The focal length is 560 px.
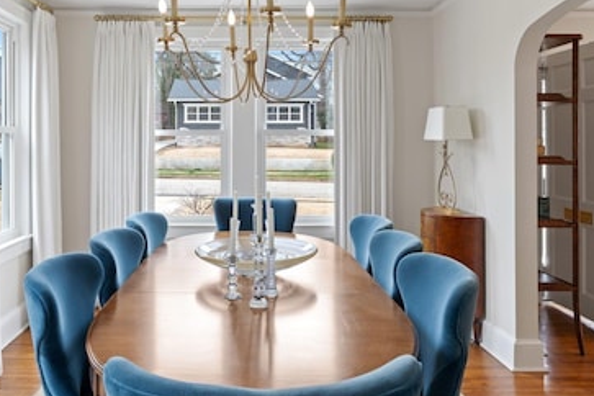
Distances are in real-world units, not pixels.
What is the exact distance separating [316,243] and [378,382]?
7.49ft

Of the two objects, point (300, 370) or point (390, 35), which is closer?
point (300, 370)

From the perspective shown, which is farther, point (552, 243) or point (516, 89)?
point (552, 243)

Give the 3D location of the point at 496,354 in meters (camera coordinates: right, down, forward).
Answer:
(1.27, 1.00, 3.87)

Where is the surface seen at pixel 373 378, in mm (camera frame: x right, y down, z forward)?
(138, 333, 1090)

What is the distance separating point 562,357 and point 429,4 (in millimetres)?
2787

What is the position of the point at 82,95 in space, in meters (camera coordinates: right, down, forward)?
(-1.84, -0.88, 4.57)

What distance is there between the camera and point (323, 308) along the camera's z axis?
206 cm

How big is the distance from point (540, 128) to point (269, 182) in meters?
2.32

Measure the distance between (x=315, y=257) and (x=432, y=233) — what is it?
4.48 feet

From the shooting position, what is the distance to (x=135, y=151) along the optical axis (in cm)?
455

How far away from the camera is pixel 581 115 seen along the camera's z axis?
4501mm

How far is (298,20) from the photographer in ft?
15.5

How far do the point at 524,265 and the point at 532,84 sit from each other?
112cm

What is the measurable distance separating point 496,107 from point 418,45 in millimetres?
1375

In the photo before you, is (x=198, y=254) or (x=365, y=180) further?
(x=365, y=180)

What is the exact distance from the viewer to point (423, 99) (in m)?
4.93

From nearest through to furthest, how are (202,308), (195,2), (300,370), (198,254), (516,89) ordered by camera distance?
(300,370)
(202,308)
(198,254)
(516,89)
(195,2)

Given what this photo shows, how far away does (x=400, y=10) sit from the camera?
4821 millimetres

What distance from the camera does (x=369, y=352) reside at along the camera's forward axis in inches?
63.8

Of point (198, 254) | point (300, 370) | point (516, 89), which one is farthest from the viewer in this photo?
point (516, 89)

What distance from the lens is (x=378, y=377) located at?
3.58ft

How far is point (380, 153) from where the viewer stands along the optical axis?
480cm
